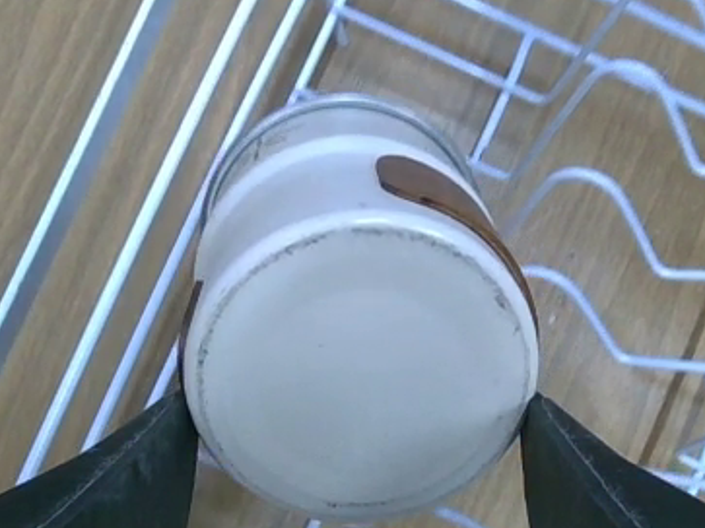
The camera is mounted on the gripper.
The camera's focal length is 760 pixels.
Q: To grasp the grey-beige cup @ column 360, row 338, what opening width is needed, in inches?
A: Around 2.3 inches across.
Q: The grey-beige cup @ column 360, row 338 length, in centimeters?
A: Estimated 8.6 centimeters.
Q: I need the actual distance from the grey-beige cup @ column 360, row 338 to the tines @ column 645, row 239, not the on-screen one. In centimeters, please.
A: Approximately 17.7 centimeters.
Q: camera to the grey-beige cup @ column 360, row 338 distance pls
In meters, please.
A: 0.127 meters, roughly.
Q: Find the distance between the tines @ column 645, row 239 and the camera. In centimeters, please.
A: Looks like 27.3 centimeters.
